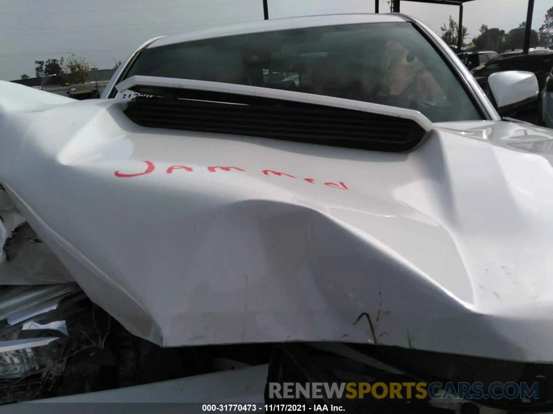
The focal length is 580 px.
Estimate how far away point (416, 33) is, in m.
2.314
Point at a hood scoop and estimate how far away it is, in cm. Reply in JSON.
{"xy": [272, 117], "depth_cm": 174.3}
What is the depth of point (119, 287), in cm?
128.9
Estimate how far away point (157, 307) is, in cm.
125.8
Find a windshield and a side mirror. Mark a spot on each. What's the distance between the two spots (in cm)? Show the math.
Windshield: at (326, 64), depth ≈ 215.8 cm
Side mirror: at (512, 90), depth ≈ 227.1 cm
Difference in the image plane ≈ 73.8 cm
Depth difference = 227.1 − 215.8 = 11.3 cm
Straight-line distance = √(difference in the image plane² + depth difference²) = √(73.8² + 11.3²) = 74.7 cm
